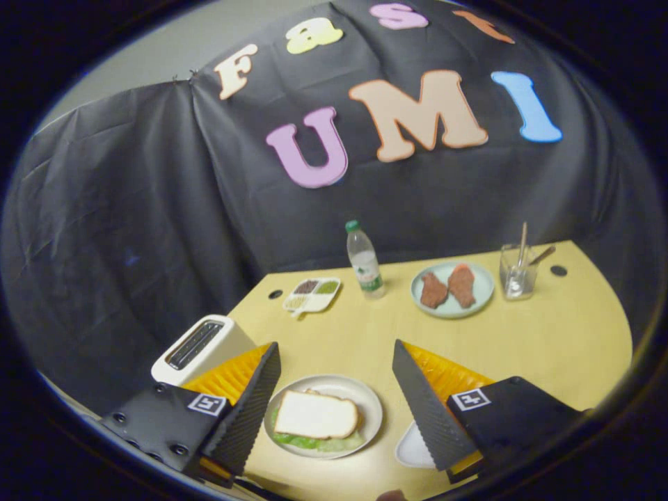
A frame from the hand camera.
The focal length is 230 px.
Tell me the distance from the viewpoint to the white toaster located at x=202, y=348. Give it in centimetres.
32.0 centimetres.
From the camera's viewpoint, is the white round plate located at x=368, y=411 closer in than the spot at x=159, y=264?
Yes.
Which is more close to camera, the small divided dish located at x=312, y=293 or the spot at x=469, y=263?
The spot at x=469, y=263.
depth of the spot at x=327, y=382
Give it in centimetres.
33.7 centimetres.
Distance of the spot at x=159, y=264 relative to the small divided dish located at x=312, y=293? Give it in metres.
0.657 metres.
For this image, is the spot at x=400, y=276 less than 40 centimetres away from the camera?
No.
